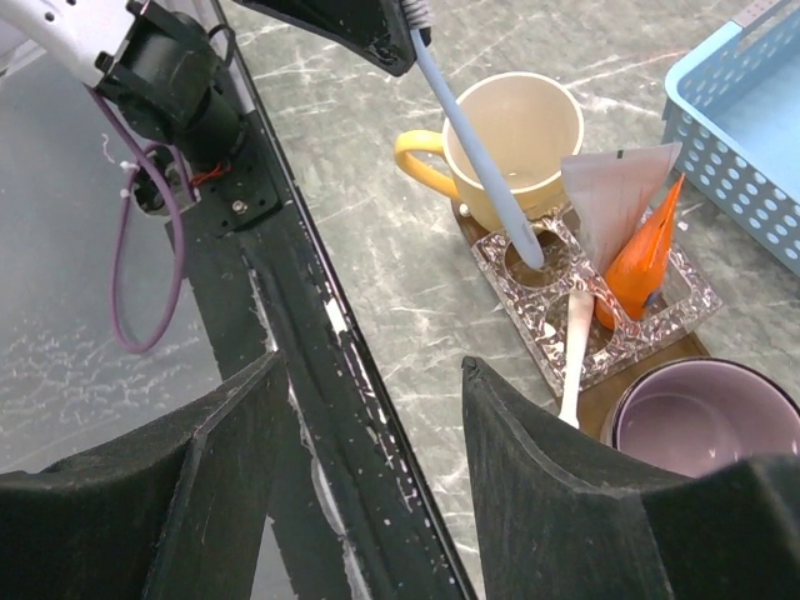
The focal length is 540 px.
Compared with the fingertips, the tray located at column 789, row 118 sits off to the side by 301 millimetres to the right.
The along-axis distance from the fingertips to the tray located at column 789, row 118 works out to 279 millimetres.
